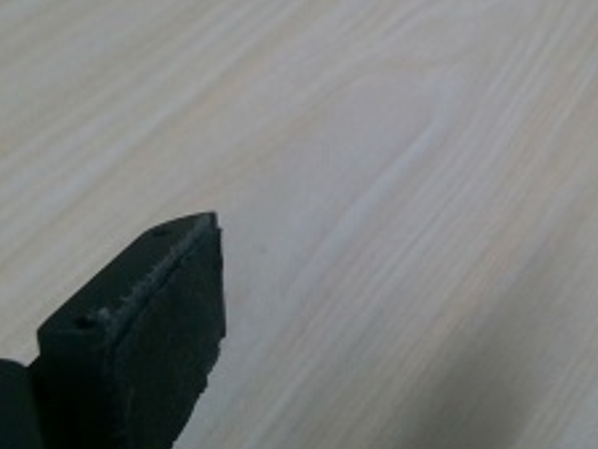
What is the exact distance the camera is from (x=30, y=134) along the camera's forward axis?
0.591 feet

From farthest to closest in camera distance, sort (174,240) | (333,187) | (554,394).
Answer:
1. (333,187)
2. (554,394)
3. (174,240)

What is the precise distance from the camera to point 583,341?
0.434 feet

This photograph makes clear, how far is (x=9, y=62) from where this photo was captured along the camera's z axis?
7.62 inches

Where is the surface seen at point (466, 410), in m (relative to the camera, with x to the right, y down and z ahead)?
(0.039, 0.043, 0.130)

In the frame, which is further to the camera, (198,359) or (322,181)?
(322,181)

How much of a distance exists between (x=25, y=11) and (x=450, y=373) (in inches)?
6.98

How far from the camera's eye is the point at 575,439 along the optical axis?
0.406 ft

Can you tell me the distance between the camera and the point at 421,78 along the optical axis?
17.2 centimetres

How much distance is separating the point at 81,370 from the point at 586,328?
11.5 cm

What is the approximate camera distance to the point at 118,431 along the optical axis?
7.1cm

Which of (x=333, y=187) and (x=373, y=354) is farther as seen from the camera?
(x=333, y=187)

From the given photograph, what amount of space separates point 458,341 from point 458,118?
66 mm

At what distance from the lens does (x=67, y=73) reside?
0.619 ft

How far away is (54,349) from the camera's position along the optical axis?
6.9 centimetres

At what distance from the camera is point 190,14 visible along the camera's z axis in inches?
7.64

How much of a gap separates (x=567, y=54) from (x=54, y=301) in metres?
0.162

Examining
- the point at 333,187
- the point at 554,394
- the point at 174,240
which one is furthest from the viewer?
the point at 333,187

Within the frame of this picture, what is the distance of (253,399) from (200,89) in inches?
3.68

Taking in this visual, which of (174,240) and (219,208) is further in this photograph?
(219,208)

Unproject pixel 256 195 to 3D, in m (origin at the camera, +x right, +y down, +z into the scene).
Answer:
(-0.011, -0.008, 0.161)

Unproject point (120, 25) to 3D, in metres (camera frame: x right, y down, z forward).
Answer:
(-0.056, -0.065, 0.195)

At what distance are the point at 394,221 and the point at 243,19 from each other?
8.7cm
